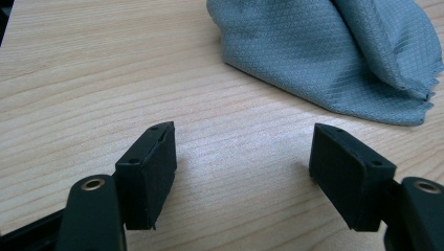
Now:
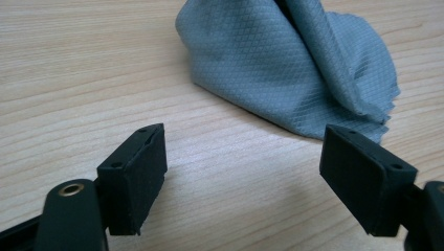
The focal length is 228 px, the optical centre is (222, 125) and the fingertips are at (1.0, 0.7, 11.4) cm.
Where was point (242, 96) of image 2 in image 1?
[276, 74]
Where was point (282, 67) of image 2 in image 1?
[318, 42]
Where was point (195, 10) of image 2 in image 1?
out of view
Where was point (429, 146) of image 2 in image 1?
out of view
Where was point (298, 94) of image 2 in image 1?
[335, 70]
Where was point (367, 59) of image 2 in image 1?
[407, 33]
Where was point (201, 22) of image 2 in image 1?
[234, 0]
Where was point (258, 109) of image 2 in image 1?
[292, 86]
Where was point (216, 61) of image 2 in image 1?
[249, 38]
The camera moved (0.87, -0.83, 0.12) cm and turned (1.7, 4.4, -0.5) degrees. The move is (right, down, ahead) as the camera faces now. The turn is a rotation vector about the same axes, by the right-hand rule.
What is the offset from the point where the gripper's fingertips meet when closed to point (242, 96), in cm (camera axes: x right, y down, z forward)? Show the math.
Match in image 1: (276, 74)
Lens distortion: small
With the camera's turn undone = (276, 74) rotated by (-1.7, -4.4, 0.5) degrees = (258, 82)
Shift in x = 258 - 242 = 16 px
Pixels from centre = 258 - 222 = 36 px
Depth = (focal length · move right - pixels from centre · move ahead) / shift = (228 · 0.87 - 36 · 0.12) / 16 = (198.36 - 4.32) / 16 = 194.04 / 16 = 12.1 cm
Right of the camera = (x - centre x) · depth / focal length = (242 - 222) · 12.1 / 228 = 1.1 cm
Down from the camera = (y - centre y) · depth / focal length = (96 - 125) · 12.1 / 228 = -1.5 cm
From the fingertips = (right, down, depth) - fingertips = (1.1, -1.5, 12.1) - (1.0, 0.7, 11.4) = (0.1, -2.2, 0.7) cm
Is that point where the fingertips would close? no
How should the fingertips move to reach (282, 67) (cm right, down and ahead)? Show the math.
Match in image 1: (318, 42)
Lens distortion: small
With the camera's turn undone = (318, 42) rotated by (-1.7, -4.4, 0.5) degrees = (298, 53)
Shift in x = 298 - 282 = 16 px
Pixels from centre = 298 - 222 = 76 px
Depth = (focal length · move right - pixels from centre · move ahead) / shift = (228 · 0.87 - 76 · 0.12) / 16 = (198.36 - 9.12) / 16 = 189.24 / 16 = 11.8 cm
Right of the camera = (x - centre x) · depth / focal length = (282 - 222) · 11.8 / 228 = 3.1 cm
Down from the camera = (y - centre y) · depth / focal length = (67 - 125) · 11.8 / 228 = -3.0 cm
From the fingertips = (right, down, depth) - fingertips = (3.1, -3.0, 11.8) - (1.0, 0.7, 11.4) = (2.1, -3.7, 0.4) cm
Is that point where the fingertips would close? no
